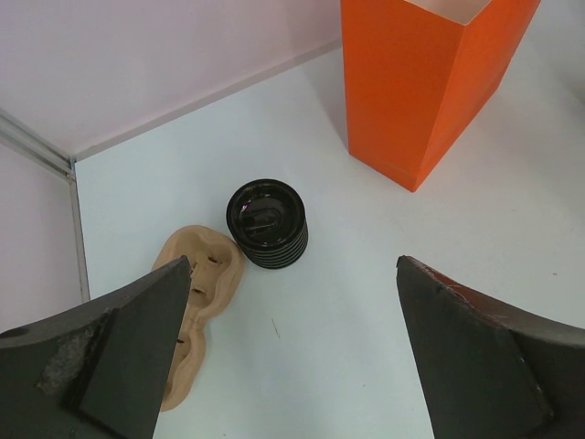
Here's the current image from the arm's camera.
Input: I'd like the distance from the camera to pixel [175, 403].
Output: 0.387 m
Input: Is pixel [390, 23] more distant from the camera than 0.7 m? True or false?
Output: false
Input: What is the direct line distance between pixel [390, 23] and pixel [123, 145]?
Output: 0.488 m
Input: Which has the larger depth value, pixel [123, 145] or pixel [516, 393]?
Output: pixel [123, 145]
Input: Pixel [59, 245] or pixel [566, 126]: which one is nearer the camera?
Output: pixel [566, 126]
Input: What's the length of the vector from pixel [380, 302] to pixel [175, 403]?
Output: 0.260 m
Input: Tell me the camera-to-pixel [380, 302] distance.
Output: 0.437 m
